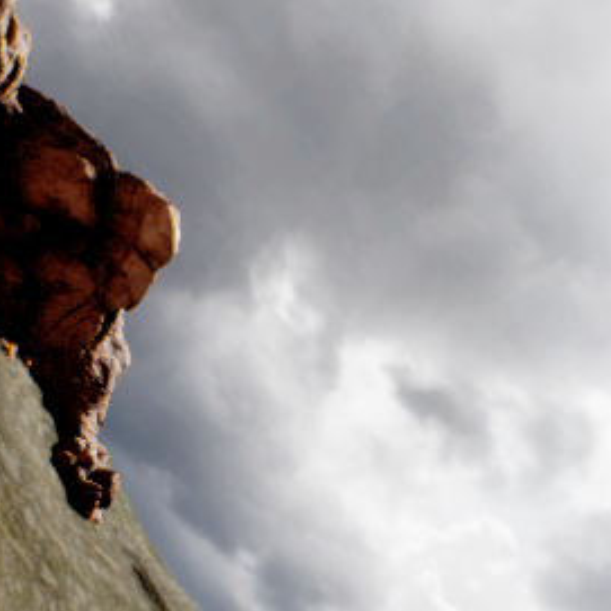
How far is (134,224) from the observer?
29.0m

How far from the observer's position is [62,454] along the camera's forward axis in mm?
26017

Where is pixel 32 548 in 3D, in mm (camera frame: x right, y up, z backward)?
(-7360, -6710, -19357)

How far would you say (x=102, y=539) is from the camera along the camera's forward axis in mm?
25656

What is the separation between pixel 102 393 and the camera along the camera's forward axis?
29639 millimetres

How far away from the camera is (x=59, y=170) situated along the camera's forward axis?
90.1 feet

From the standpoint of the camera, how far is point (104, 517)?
27.7m

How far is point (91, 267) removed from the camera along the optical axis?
91.5 ft

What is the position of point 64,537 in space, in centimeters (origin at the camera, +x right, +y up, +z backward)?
(-743, -731, -2208)

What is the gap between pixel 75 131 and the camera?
29508 mm

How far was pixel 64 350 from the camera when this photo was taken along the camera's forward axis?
1117 inches

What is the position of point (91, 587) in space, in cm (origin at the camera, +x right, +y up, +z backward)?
(-669, -892, -2203)
